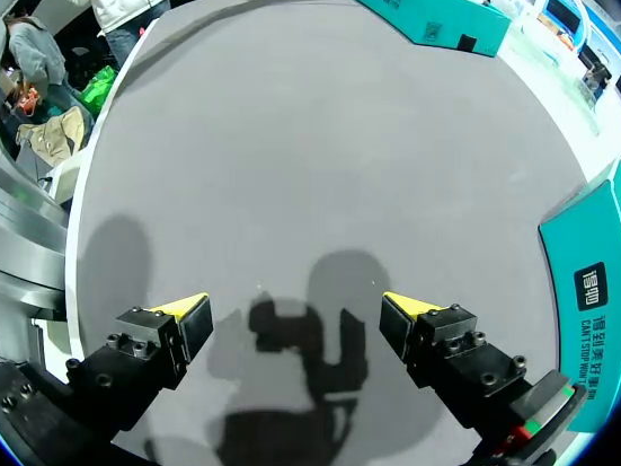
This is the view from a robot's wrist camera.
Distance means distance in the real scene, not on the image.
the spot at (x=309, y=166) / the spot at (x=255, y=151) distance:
0.063 meters
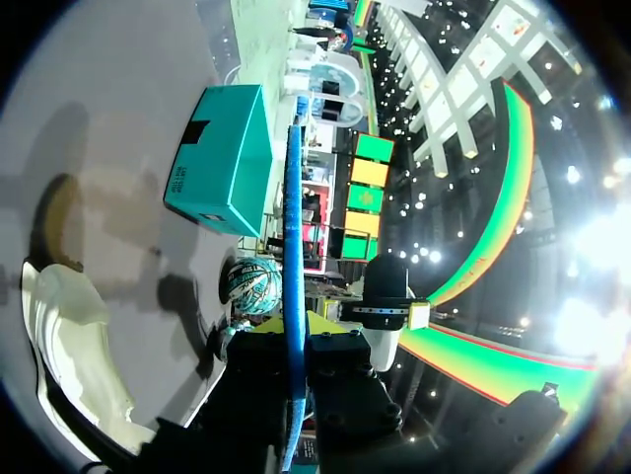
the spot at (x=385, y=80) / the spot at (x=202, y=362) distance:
10.469 meters
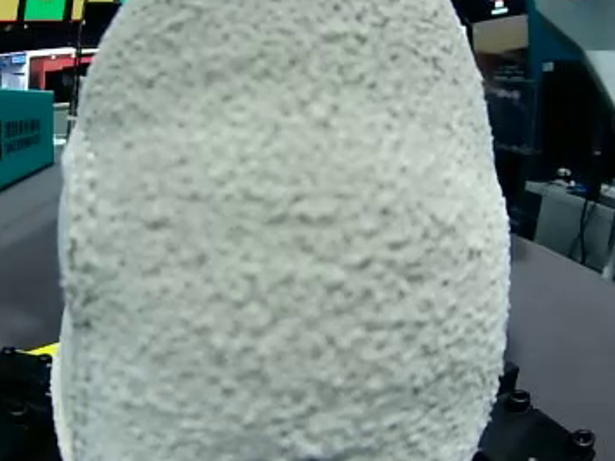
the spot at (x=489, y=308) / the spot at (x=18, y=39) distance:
5.862 meters
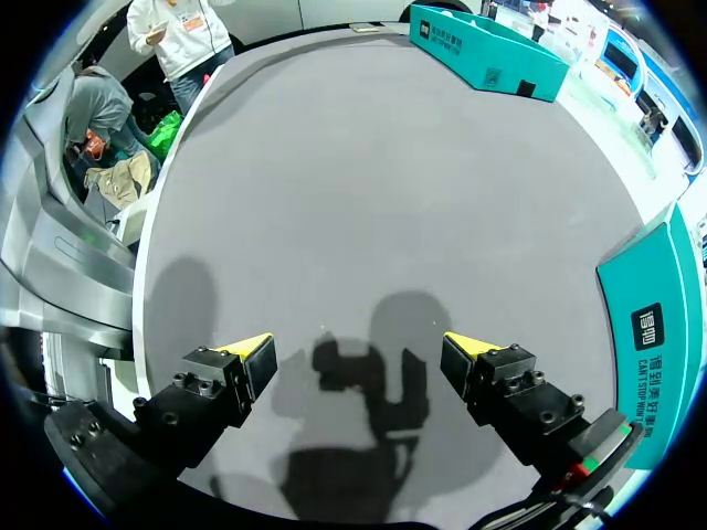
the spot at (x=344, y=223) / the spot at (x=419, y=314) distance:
0.116 meters
